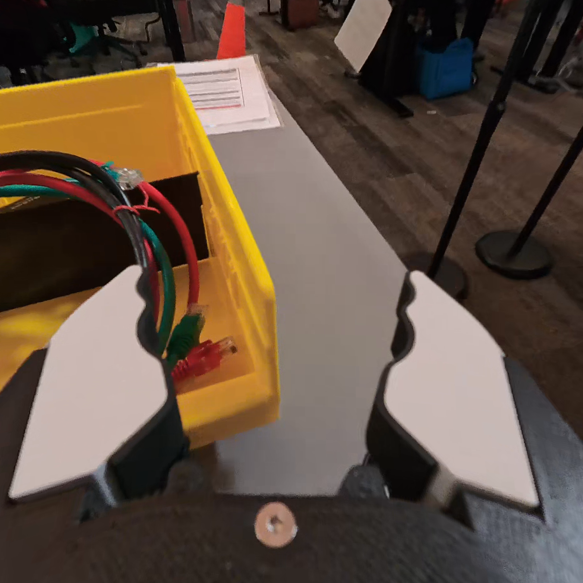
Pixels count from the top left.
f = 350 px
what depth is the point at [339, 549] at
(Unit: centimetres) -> 4.9 centimetres
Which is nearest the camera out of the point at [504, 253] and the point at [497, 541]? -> The point at [497, 541]
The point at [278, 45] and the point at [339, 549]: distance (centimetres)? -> 402.4 centimetres
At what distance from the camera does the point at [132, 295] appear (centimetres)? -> 10.4 centimetres
